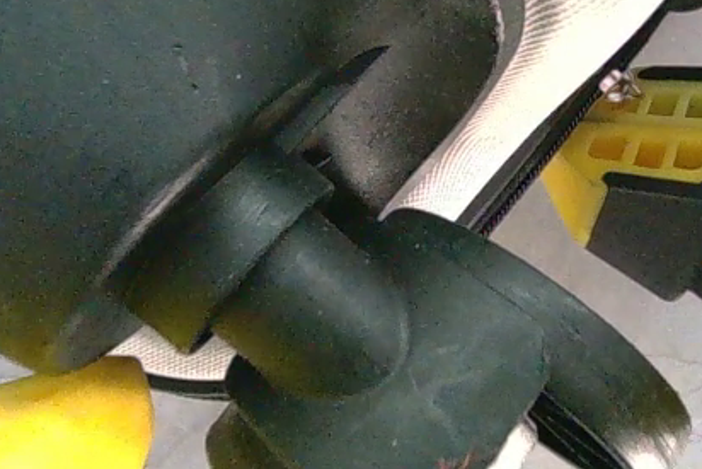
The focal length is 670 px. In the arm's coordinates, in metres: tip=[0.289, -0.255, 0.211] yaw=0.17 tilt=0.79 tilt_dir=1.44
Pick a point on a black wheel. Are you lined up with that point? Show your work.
Black wheel: pixel (203, 36)
Going straight down, the gripper lands at: (437, 393)
Offset right in the picture: about -0.032 m
Offset up in the picture: about 0.036 m
Picture right, in the arm's axes = (cos(yaw), sin(yaw)) = (cos(0.17), sin(0.17)) = (0.986, 0.169)
Picture up, in the arm's axes = (-sin(yaw), cos(yaw)) = (-0.169, 0.986)
Move = offset right * picture right + offset up * picture up = -0.032 * (0.986, 0.169) + 0.036 * (-0.169, 0.986) = (-0.038, 0.030) m
Goal = tip + move = (0.289, -0.255) + (-0.038, 0.030) = (0.251, -0.225) m
Length of the move = sqrt((-0.038)^2 + 0.030^2) = 0.048 m
Lined up (within 0.02 m)? 0.048 >= 0.02, so no
